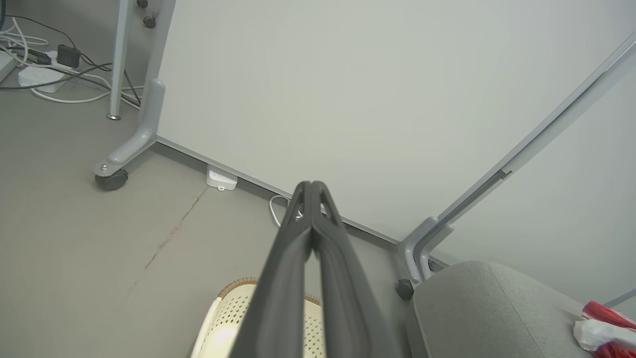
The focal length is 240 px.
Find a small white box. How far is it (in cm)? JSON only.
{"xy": [221, 180], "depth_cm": 78.0}
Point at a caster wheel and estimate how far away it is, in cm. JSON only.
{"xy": [113, 182], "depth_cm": 58.8}
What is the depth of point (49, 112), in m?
0.671
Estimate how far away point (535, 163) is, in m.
0.731
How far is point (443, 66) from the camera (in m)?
0.596
